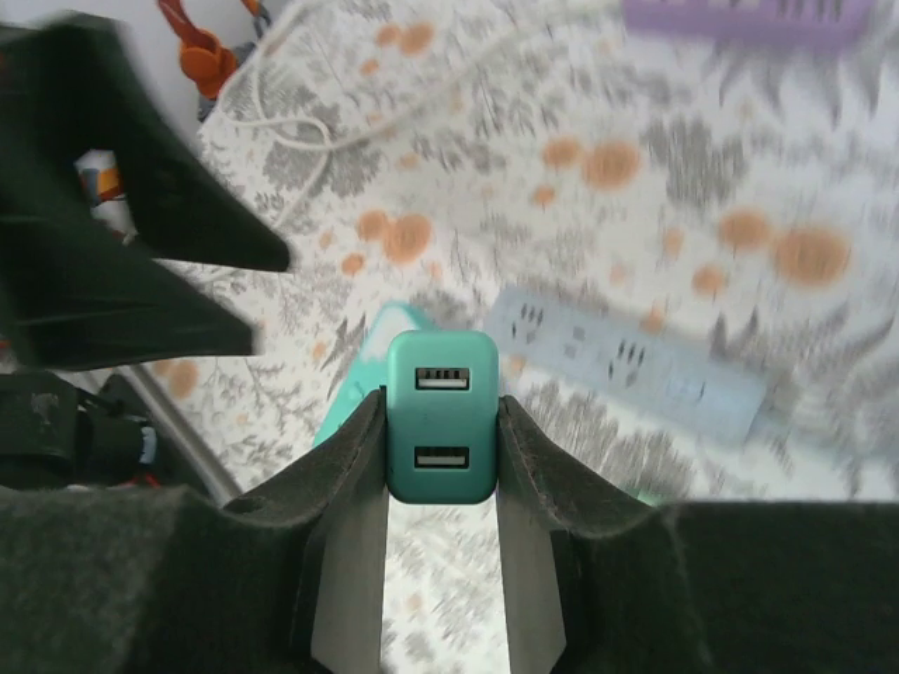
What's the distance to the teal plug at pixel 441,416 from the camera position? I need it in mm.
The teal plug at pixel 441,416 sits about 126 millimetres away.

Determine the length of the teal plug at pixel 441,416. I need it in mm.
I'd guess 40 millimetres.

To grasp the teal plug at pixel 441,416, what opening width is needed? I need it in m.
About 0.025 metres across.

